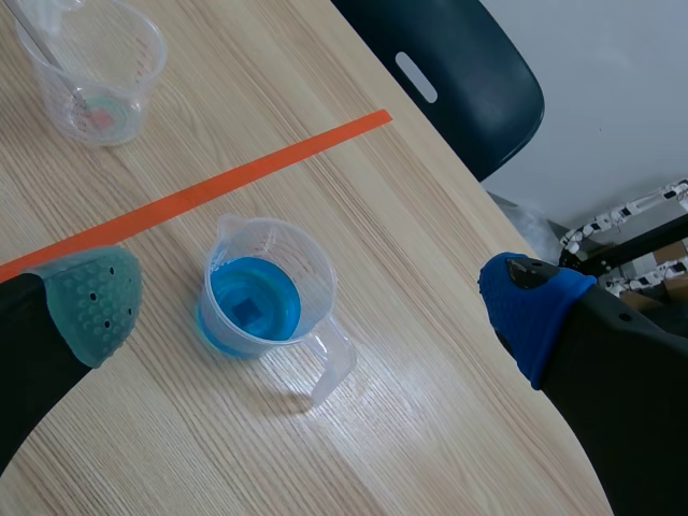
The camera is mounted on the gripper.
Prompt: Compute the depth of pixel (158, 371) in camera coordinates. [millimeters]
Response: approximately 311 millimeters

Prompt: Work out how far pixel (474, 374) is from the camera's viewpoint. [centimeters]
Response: approximately 45.2 centimeters

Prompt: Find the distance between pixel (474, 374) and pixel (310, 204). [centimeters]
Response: approximately 25.3 centimeters

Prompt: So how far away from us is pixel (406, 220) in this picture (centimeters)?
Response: approximately 49.6 centimeters

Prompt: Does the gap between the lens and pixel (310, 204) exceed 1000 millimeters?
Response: no

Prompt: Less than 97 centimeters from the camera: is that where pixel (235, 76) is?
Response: yes

